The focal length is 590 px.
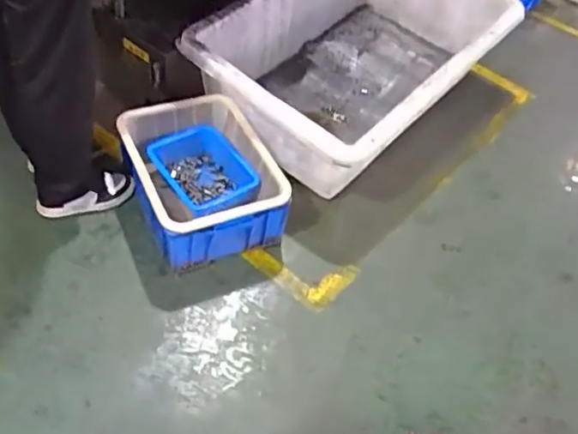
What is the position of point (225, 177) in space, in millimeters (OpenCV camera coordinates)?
(-185, -115, 1721)

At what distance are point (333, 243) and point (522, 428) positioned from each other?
2.264 ft

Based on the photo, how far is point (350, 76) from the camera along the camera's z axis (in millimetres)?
2156

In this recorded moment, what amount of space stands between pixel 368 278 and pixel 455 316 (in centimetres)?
26.8

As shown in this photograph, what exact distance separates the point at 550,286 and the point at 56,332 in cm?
137.5

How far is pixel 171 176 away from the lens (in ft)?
5.70

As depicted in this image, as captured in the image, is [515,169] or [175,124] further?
[515,169]

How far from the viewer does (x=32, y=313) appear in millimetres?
1468

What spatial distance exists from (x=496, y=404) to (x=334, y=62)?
1.30m

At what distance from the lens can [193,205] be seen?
5.372 feet

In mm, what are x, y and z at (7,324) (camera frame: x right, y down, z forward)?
(-693, 265, 1440)

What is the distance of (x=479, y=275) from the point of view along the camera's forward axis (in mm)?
1748

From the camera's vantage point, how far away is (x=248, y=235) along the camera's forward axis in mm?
1615

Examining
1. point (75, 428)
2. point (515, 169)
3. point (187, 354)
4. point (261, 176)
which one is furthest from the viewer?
point (515, 169)

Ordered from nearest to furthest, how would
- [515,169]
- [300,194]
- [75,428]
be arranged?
[75,428] < [300,194] < [515,169]

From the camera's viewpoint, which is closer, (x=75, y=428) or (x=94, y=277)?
(x=75, y=428)

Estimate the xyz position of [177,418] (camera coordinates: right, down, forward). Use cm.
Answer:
(-25.2, 45.8, 132.7)

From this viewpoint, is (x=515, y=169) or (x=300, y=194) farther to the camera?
(x=515, y=169)

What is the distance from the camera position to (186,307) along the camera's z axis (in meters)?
1.52

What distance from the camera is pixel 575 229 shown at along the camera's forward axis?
2000mm

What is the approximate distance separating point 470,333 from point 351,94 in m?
0.97

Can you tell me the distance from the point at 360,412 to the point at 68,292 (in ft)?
2.60

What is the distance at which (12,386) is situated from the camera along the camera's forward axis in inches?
52.12
